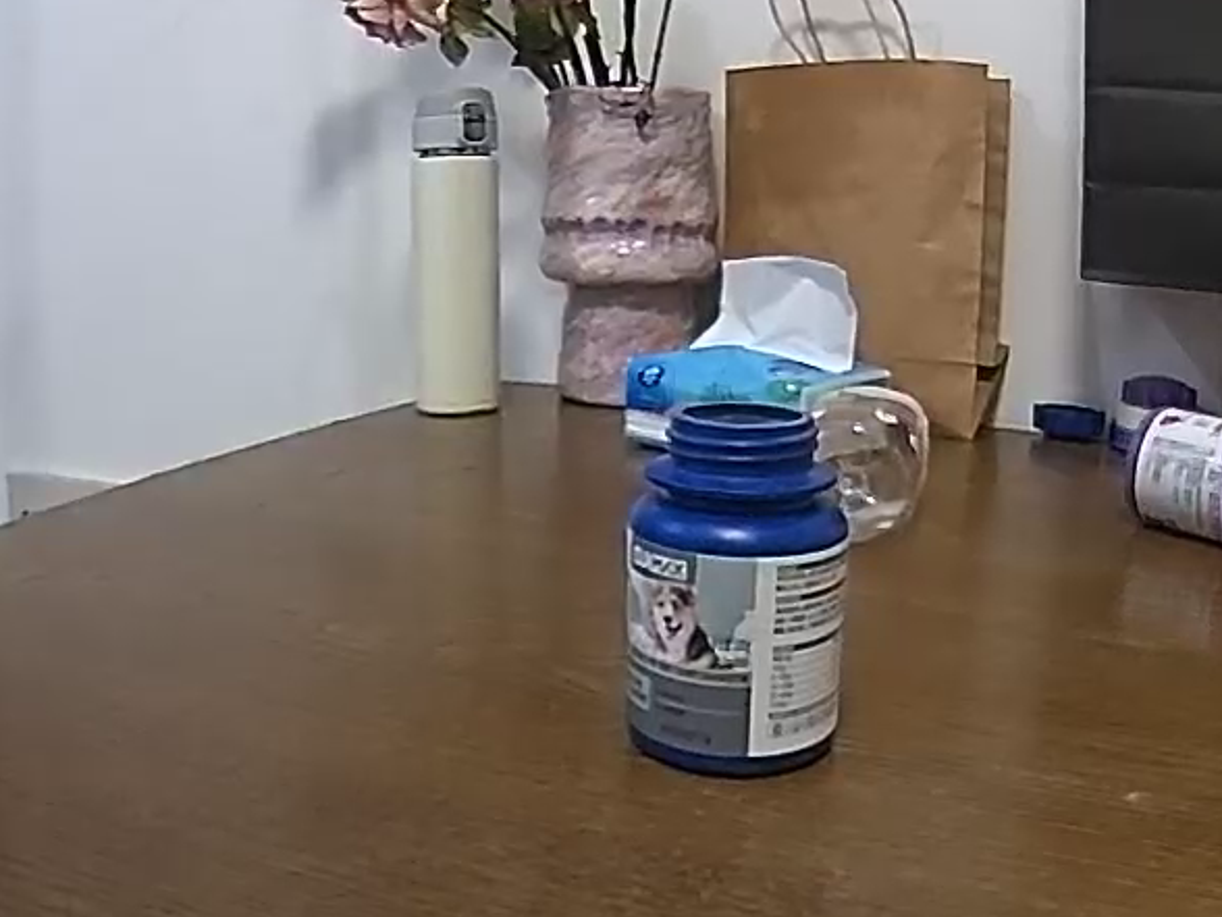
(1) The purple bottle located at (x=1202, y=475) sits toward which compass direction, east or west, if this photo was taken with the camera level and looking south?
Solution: West
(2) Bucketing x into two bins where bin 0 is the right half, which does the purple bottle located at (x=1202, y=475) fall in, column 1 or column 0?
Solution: Column 0
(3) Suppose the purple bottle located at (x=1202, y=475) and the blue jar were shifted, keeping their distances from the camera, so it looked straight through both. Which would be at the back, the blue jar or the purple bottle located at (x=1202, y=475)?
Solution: The purple bottle
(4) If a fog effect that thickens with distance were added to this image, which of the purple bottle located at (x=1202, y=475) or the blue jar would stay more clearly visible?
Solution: The blue jar
